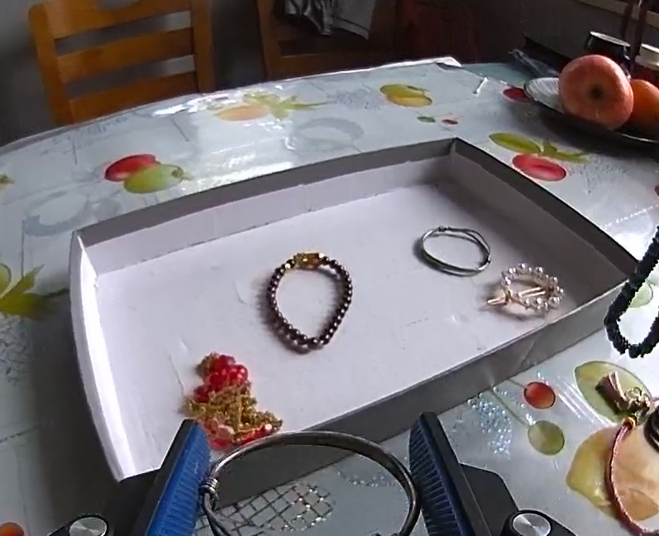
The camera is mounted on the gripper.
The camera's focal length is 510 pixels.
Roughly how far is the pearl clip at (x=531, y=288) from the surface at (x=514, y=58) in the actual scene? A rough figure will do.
Taking depth into account, the pearl clip at (x=531, y=288) and the surface at (x=514, y=58) are 641 mm apart.
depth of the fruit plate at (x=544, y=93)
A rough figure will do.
The fruit plate at (x=544, y=93) has a depth from the camera of 569 mm.
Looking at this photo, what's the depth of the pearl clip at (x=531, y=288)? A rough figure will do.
The camera sees the pearl clip at (x=531, y=288) at a depth of 298 mm.
